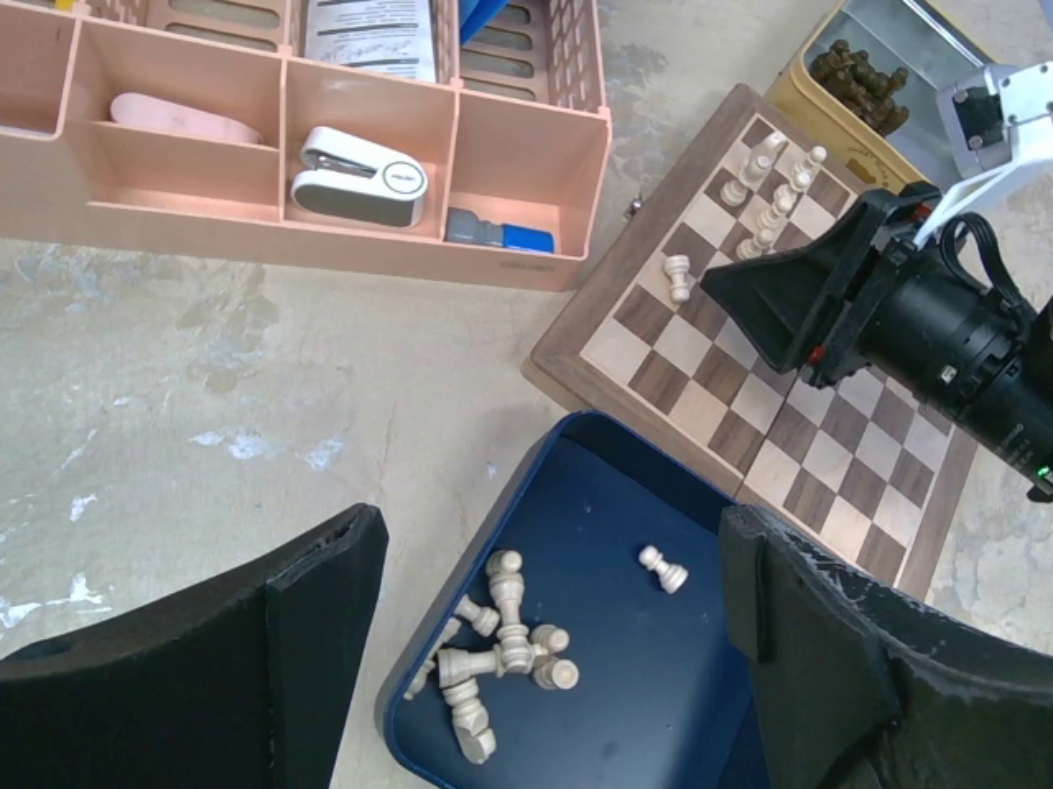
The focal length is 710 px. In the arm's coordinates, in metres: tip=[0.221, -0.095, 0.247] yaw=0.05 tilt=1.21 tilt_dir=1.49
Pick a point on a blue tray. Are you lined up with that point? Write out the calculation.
Blue tray: at (652, 724)
Spot straight below the gripper: (422, 606)
Gap right in the image: about 0.126 m
Gap up in the image: about -0.057 m
Image right, in the arm's axes = (cos(yaw), sin(yaw)) = (cos(0.05), sin(0.05)) = (0.999, 0.050)
Image up, in the arm's axes = (-sin(yaw), cos(yaw)) = (-0.050, 0.999)
Move = gap right * image right + gap up * image up = 0.126 * (0.999, 0.050) + (-0.057) * (-0.050, 0.999) = (0.129, -0.051) m
Target = tip + move = (0.221, -0.095) + (0.129, -0.051) = (0.350, -0.146) m
Length of the move = sqrt(0.129^2 + (-0.051)^2) = 0.139 m
Lined up (within 0.02 m)? 0.139 >= 0.02, so no
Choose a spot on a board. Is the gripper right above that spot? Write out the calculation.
Board: at (846, 456)
Spot straight below the gripper: (422, 606)
Gap right in the image: about 0.252 m
Gap up in the image: about 0.098 m
Image right, in the arm's axes = (cos(yaw), sin(yaw)) = (cos(0.05), sin(0.05)) = (0.999, 0.050)
Image up, in the arm's axes = (-sin(yaw), cos(yaw)) = (-0.050, 0.999)
Move = gap right * image right + gap up * image up = 0.252 * (0.999, 0.050) + 0.098 * (-0.050, 0.999) = (0.247, 0.111) m
Target = tip + move = (0.221, -0.095) + (0.247, 0.111) = (0.468, 0.016) m
Length of the move = sqrt(0.247^2 + 0.111^2) = 0.271 m
Lined up (within 0.02 m)? 0.271 >= 0.02, so no
